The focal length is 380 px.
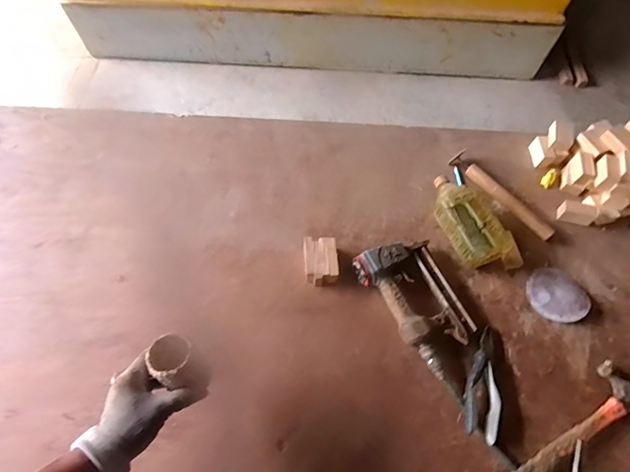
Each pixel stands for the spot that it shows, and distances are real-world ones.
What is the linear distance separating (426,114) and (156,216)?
1544 mm

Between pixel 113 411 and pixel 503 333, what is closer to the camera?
pixel 113 411

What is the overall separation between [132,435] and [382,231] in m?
0.575

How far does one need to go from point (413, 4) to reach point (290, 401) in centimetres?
180.3

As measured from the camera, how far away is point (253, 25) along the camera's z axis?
1846mm

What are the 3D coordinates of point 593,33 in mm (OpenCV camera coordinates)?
(1578, -1149, 2134)

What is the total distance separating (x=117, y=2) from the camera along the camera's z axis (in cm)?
173.3

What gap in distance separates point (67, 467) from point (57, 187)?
0.628m

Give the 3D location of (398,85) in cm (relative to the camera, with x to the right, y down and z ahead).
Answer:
(44.1, -79.3, 198.5)

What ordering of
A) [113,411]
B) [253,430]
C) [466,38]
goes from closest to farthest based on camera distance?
[113,411] → [253,430] → [466,38]

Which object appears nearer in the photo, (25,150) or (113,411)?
(113,411)

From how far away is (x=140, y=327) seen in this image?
715 mm

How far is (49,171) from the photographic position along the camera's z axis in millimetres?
868

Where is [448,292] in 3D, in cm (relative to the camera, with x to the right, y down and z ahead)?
(25.8, 10.9, 73.2)

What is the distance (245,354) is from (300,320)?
0.396ft

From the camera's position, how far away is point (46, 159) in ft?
2.926

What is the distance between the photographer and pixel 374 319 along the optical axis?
2.385 feet

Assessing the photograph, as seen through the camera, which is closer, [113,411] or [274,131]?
[113,411]

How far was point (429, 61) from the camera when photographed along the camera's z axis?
1.941 meters

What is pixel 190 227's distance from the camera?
823 millimetres

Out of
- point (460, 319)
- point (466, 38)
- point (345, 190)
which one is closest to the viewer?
point (460, 319)

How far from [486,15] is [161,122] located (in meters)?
1.602

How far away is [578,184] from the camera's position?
2.744 feet
